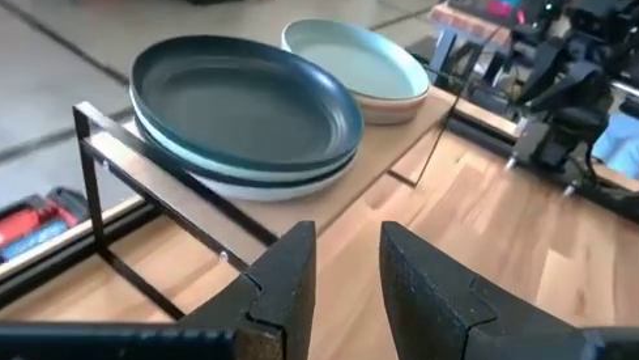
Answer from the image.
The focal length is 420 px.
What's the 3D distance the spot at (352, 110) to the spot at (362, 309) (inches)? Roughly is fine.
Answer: around 8 inches
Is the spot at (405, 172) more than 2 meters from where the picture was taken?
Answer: no
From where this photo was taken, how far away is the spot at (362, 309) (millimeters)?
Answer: around 452 millimeters
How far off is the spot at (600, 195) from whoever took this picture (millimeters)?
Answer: around 738 millimeters
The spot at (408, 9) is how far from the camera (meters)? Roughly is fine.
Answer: around 4.62 meters
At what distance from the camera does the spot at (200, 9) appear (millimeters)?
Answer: around 3493 millimeters
